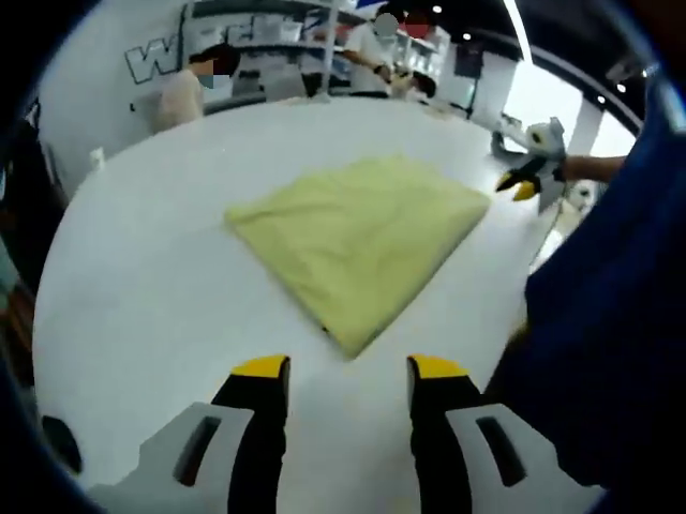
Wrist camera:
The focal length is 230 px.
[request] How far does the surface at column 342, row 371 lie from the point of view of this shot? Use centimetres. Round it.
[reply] 15 centimetres
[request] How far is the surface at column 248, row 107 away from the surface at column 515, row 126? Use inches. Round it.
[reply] 150 inches
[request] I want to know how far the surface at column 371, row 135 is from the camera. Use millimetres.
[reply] 558 millimetres
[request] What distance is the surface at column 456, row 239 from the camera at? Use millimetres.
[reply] 276 millimetres
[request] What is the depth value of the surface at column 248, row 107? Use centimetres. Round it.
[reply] 82 centimetres
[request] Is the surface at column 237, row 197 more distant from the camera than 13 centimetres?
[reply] yes
